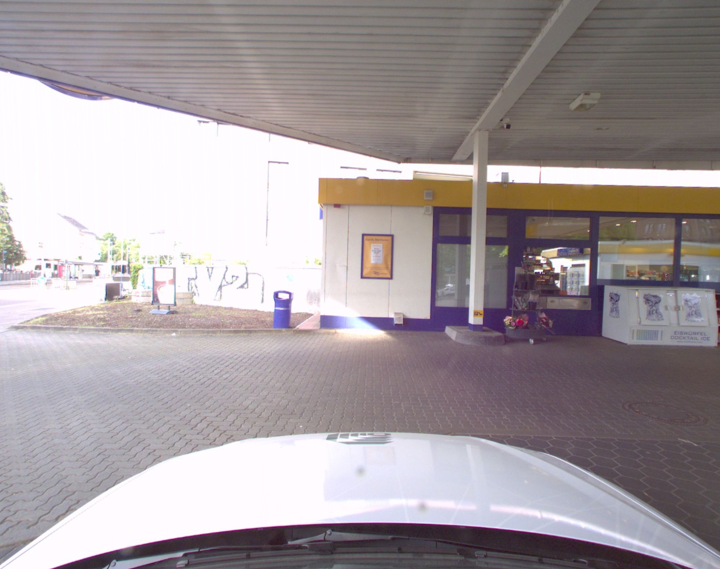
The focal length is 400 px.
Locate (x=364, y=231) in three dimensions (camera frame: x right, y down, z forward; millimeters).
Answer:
(100, -1243, 9372)

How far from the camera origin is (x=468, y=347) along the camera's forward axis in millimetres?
7639

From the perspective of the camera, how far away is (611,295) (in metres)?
8.93

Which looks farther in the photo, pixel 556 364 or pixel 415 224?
pixel 415 224

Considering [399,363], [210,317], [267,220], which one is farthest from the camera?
[267,220]

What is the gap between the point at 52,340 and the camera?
9.18m

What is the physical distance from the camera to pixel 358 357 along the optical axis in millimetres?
6917

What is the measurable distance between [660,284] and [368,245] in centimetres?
685

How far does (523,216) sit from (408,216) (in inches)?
106

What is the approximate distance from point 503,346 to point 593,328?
3129mm

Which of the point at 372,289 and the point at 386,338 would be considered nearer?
the point at 386,338

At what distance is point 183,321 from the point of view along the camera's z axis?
35.1 ft

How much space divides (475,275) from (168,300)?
32.4ft

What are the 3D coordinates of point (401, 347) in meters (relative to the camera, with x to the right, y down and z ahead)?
(0.80, 1.19, 7.61)

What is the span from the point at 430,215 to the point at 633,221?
5423mm

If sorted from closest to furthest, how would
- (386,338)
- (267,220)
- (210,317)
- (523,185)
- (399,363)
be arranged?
(399,363), (386,338), (523,185), (210,317), (267,220)

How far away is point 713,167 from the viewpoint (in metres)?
10.7

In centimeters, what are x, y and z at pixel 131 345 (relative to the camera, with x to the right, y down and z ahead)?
(-491, 129, 839)

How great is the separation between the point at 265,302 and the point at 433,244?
8449 mm

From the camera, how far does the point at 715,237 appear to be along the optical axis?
43.6ft

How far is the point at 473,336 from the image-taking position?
26.0 feet

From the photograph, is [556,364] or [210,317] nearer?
[556,364]

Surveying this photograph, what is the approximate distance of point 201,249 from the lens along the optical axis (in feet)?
126
